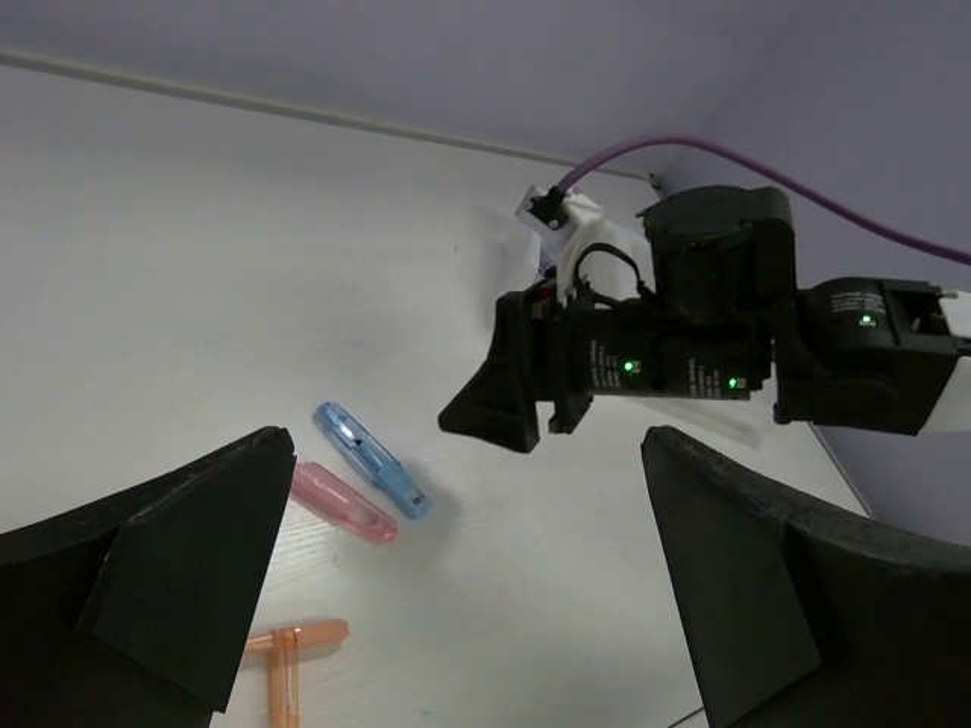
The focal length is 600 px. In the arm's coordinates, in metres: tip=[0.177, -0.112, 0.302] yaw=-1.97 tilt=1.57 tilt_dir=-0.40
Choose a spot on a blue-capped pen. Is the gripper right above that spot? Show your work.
Blue-capped pen: pixel (366, 454)
Going straight down, the gripper lands at: (276, 673)
Offset right in the picture ~ 0.035 m
Offset up in the picture ~ 0.160 m
Picture right, in the arm's axes = (cos(yaw), sin(yaw)) = (cos(-1.97), sin(-1.97)) = (-0.389, -0.921)
Picture up, in the arm's axes = (-sin(yaw), cos(yaw)) = (0.921, -0.389)
Move = offset right * picture right + offset up * picture up = 0.035 * (-0.389, -0.921) + 0.160 * (0.921, -0.389) = (0.134, -0.094) m
Target = tip + move = (0.177, -0.112) + (0.134, -0.094) = (0.311, -0.206) m
Length of the move = sqrt(0.134**2 + (-0.094)**2) = 0.164 m
Lined up (within 0.02 m)? 0.164 >= 0.02, so no
